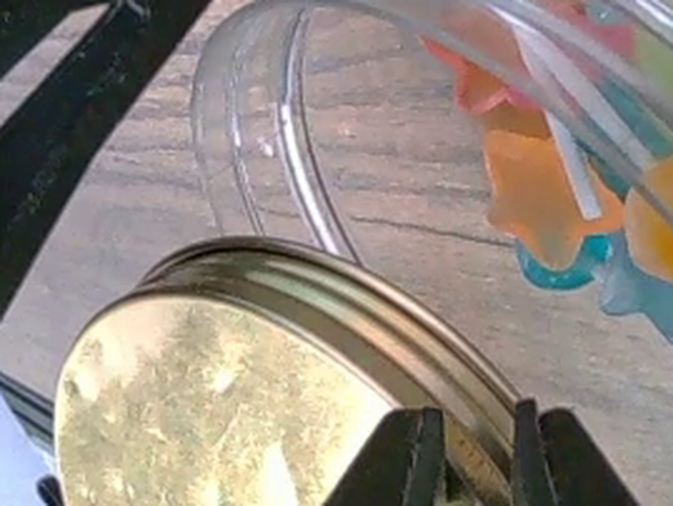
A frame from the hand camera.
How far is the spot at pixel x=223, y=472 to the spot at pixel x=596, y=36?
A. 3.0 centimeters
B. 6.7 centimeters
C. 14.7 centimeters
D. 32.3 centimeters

B. 6.7 centimeters

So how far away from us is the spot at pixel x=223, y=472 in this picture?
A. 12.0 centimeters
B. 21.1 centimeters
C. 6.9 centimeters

A. 12.0 centimeters

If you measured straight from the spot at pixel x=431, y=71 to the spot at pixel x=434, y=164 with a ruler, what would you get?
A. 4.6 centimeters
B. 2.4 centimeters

B. 2.4 centimeters

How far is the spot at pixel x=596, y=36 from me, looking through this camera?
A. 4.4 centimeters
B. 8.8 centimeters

B. 8.8 centimeters

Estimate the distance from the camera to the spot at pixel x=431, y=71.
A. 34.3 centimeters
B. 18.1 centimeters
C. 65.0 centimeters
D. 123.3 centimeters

B. 18.1 centimeters

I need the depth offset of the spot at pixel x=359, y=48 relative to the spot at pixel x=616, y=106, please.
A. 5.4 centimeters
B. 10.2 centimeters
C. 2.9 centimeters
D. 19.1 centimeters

B. 10.2 centimeters

